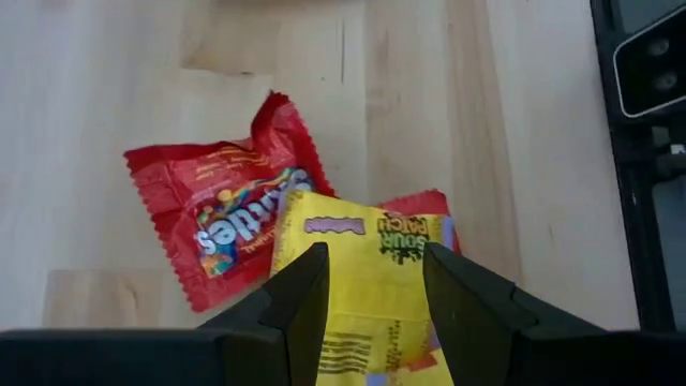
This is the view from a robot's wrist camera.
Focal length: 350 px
Work out how far the yellow packet at 364,242 is from the camera's viewpoint. Report lengths in inches. Round it. 5 inches
Under 1 inch from the camera, point 301,320? Return a boolean. false
Tell me how far into the scene point 104,178 sits, measured from the camera. Report lengths in inches. Round it. 6 inches
What is the direct line distance between the yellow packet at 364,242 and the red packet at 220,216 in inches? Round it. 2 inches
Less than 10 inches between the lens and point 86,165? Return a boolean. true
Camera-to-red packet at 220,216 range in inches? Round it. 6 inches
